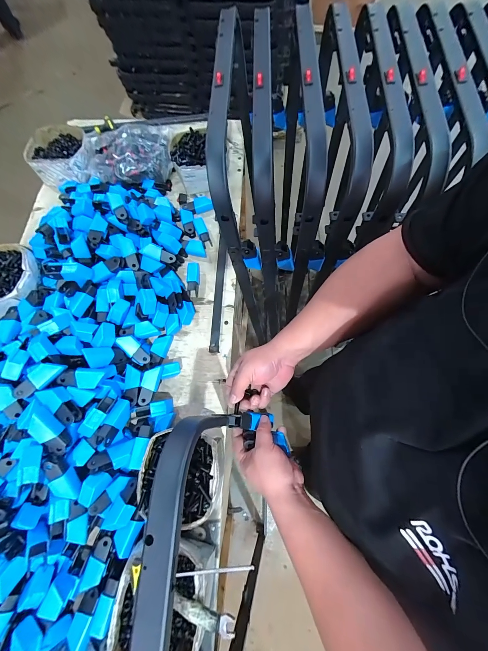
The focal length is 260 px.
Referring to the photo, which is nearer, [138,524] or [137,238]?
[138,524]

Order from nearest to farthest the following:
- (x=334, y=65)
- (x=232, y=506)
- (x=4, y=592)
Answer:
(x=4, y=592) < (x=334, y=65) < (x=232, y=506)

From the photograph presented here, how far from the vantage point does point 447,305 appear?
237 millimetres

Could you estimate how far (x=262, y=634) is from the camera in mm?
987

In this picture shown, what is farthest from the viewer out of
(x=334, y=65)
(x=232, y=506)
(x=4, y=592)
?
(x=232, y=506)

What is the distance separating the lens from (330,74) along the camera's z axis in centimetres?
61.2

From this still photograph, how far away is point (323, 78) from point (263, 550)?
1.62 metres

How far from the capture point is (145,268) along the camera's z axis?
0.66 meters

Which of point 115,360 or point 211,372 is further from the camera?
point 211,372

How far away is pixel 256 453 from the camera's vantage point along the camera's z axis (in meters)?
0.39

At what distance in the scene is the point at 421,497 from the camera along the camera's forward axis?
20.9 centimetres

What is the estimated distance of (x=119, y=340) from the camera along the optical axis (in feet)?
1.83

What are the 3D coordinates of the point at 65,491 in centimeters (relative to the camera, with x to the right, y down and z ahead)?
(-31.4, 29.2, 45.5)

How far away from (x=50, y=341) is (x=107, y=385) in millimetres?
156

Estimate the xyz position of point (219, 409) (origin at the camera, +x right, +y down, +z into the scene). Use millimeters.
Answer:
(-54, 185, 571)

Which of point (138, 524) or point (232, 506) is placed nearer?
point (138, 524)

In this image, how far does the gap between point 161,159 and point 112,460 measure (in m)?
0.80

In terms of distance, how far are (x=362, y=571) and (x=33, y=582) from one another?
1.745ft

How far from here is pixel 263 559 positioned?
108.2cm

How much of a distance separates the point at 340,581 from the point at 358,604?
23mm

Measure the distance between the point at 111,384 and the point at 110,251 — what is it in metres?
0.32

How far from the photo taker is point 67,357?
1.747ft

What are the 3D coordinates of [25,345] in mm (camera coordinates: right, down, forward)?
(-457, 42, 540)
